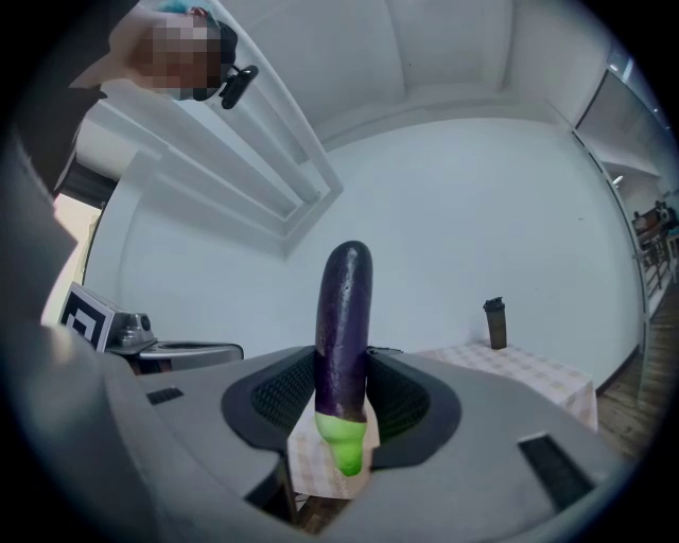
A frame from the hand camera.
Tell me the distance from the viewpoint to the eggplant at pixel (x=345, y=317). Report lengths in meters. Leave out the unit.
0.105
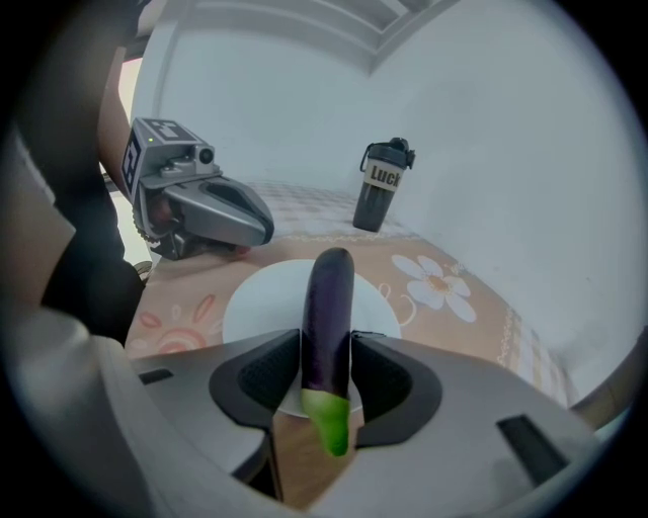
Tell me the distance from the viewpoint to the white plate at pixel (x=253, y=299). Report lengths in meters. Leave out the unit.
0.127
